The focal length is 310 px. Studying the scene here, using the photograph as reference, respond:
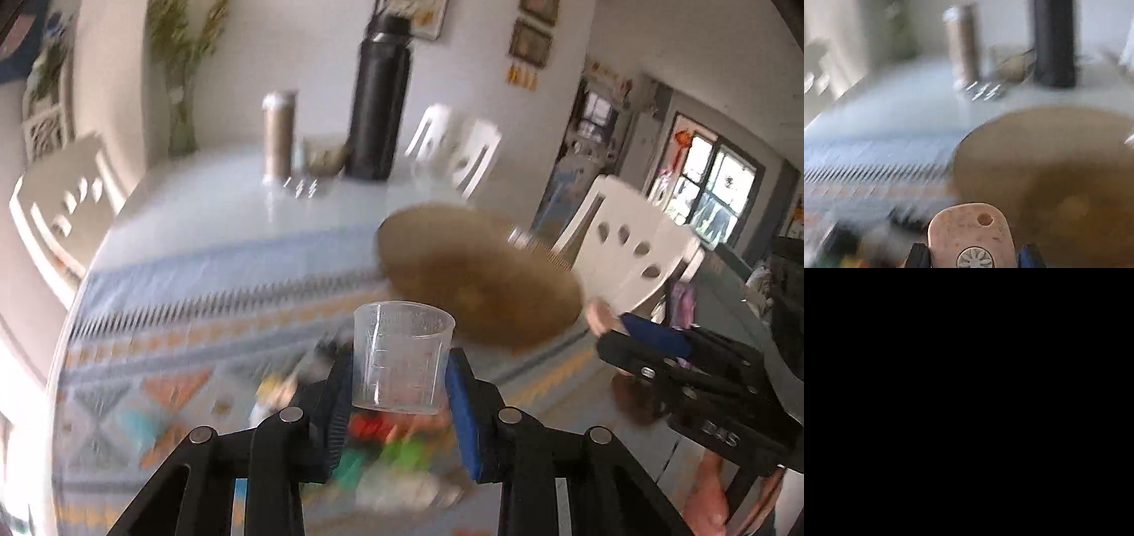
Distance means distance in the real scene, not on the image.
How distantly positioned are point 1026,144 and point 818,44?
81.2cm

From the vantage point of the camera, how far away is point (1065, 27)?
1.904ft

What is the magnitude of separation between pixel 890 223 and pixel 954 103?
1.197ft

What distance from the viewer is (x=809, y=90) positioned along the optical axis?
2.769 ft

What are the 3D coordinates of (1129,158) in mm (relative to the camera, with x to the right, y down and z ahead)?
(206, 26, 353)

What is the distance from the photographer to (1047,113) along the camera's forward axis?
409 mm

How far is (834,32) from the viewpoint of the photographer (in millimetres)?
948

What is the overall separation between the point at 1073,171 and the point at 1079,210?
0.211 feet

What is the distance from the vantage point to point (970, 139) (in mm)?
362

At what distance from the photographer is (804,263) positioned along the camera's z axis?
264 millimetres

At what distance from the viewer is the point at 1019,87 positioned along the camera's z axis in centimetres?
68.9

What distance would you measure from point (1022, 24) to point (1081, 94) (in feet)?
1.60

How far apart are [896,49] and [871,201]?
31.57 inches

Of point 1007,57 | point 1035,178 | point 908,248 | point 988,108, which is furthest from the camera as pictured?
point 1007,57

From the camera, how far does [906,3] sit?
3.335ft

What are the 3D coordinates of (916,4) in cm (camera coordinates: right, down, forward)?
(-18.4, -46.9, 102.1)

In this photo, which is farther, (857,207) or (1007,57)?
(1007,57)

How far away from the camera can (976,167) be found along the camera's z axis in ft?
1.16

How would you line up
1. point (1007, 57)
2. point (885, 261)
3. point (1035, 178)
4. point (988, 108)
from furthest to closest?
point (1007, 57) > point (988, 108) > point (1035, 178) > point (885, 261)

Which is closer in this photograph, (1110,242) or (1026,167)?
(1110,242)

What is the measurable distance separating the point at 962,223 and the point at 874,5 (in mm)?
1056

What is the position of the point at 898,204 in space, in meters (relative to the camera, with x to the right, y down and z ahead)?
(-0.090, 0.089, 0.375)

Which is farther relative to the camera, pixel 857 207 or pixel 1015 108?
pixel 1015 108
